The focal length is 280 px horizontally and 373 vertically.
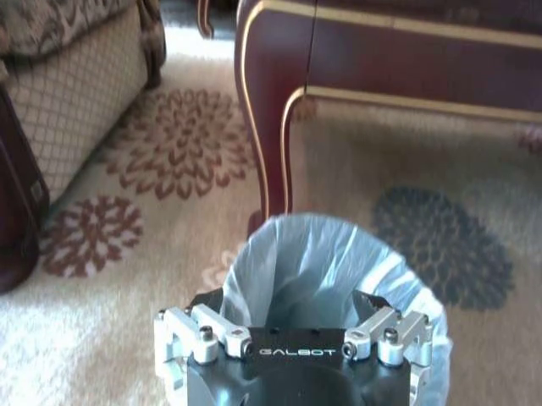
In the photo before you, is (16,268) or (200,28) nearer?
(16,268)

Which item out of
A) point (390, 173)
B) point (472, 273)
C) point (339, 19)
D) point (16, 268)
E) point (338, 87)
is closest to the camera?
point (339, 19)

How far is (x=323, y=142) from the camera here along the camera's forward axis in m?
1.068

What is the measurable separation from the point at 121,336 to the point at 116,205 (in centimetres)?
33.0

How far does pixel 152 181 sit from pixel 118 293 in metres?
0.320

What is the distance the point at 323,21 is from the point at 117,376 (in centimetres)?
58.4

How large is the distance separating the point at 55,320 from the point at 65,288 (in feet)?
0.204

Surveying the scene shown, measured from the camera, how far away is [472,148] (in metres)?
1.123

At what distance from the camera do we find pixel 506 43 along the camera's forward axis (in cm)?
45.4

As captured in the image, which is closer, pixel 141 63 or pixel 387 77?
pixel 387 77

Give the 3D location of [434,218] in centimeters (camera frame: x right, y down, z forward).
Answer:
(49.6, 3.1, 84.7)

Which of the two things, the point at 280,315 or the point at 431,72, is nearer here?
the point at 280,315

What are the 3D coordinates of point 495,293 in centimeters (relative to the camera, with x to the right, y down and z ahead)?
(56.0, 16.8, 68.8)

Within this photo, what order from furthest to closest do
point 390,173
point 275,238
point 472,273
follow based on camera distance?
point 390,173, point 472,273, point 275,238

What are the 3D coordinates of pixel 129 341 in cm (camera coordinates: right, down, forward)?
(-28.0, 19.9, 53.4)

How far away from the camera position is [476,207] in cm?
89.8

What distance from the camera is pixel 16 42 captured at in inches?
20.46

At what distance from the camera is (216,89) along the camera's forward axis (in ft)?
4.176

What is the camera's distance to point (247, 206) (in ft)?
2.667

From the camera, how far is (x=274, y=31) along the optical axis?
45.8cm

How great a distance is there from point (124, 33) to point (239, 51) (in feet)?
2.056

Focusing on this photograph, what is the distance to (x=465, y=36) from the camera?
1.472 ft

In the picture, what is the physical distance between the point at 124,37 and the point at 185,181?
41.7 centimetres
